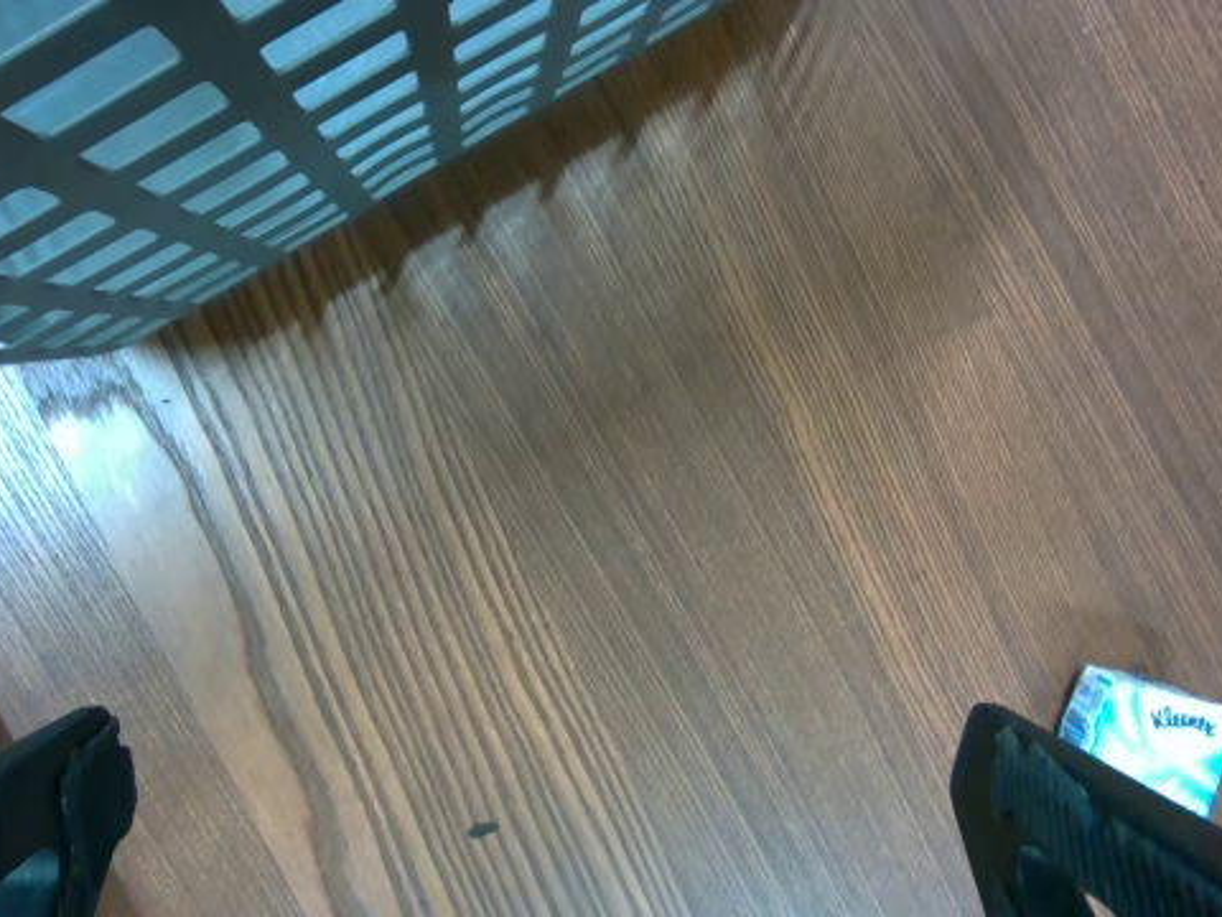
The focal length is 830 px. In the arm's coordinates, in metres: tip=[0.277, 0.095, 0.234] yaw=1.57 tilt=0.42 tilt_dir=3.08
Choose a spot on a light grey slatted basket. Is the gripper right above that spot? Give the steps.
Light grey slatted basket: pixel (24, 166)
Spot straight below the gripper: (525, 523)
Gap right in the picture ≈ -0.085 m
Gap up in the picture ≈ 0.081 m
Picture right, in the arm's axes = (cos(yaw), sin(yaw)) = (cos(1.57), sin(1.57)) = (0.001, 1.000)
Picture up, in the arm's axes = (-sin(yaw), cos(yaw)) = (-1.000, 0.001)
Move = gap right * picture right + gap up * picture up = -0.085 * (0.001, 1.000) + 0.081 * (-1.000, 0.001) = (-0.081, -0.085) m
New position = tip + move = (0.277, 0.095) + (-0.081, -0.085) = (0.196, 0.010) m
Distance to move = sqrt((-0.081)^2 + (-0.085)^2) = 0.117 m
Lined up (within 0.02 m)? 0.117 >= 0.02, so no
